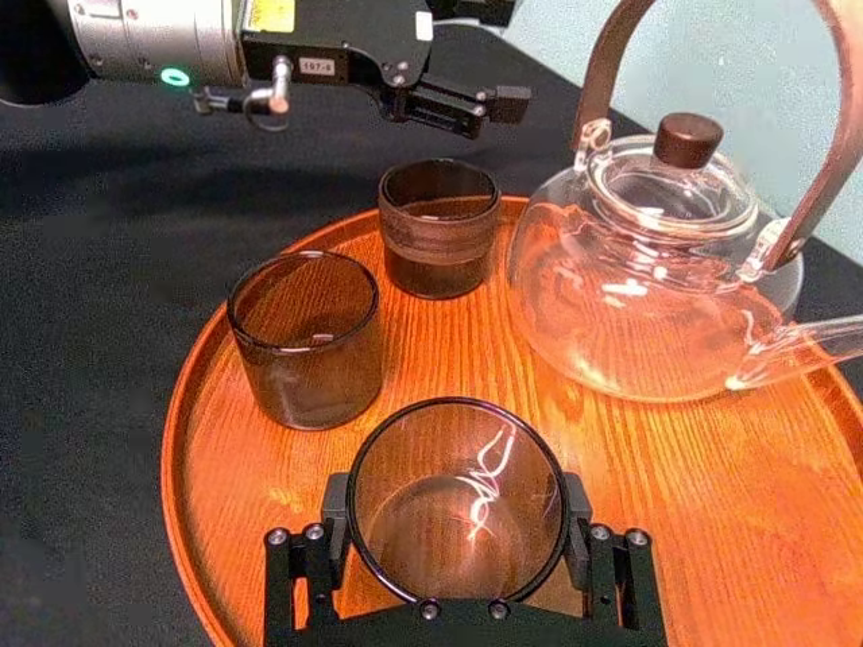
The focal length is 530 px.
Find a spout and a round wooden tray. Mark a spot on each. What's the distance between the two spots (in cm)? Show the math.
Spout: at (792, 351), depth: about 22.5 cm
Round wooden tray: at (742, 481), depth: about 24.1 cm
Gap across the image: about 6.2 cm
Depth gap = 24.1 - 22.5 = 1.6 cm
Distance = sqrt(gap across the image^2 + depth gap^2) = sqrt(6.2^2 + 1.6^2) = 6.4 cm
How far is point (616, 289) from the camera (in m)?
0.239
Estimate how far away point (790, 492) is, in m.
0.237
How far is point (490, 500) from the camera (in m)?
0.198
